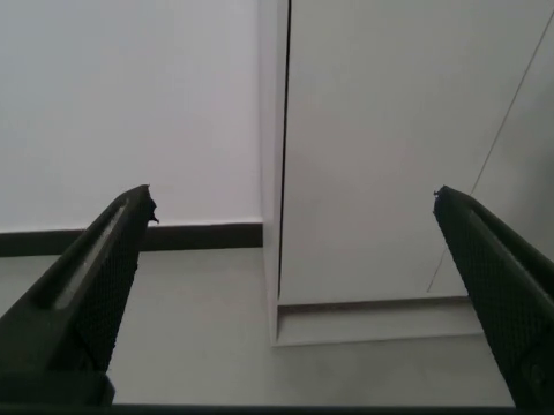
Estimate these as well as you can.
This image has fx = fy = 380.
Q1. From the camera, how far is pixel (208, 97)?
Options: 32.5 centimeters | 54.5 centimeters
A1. 54.5 centimeters

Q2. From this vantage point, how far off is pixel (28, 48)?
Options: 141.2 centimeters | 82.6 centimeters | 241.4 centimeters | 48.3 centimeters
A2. 48.3 centimeters

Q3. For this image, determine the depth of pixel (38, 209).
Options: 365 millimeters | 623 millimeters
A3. 623 millimeters

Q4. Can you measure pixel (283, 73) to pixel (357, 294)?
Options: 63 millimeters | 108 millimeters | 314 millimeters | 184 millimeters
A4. 314 millimeters

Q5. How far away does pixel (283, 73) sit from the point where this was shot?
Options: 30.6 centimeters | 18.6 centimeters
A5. 30.6 centimeters

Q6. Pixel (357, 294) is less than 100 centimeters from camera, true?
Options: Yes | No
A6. Yes

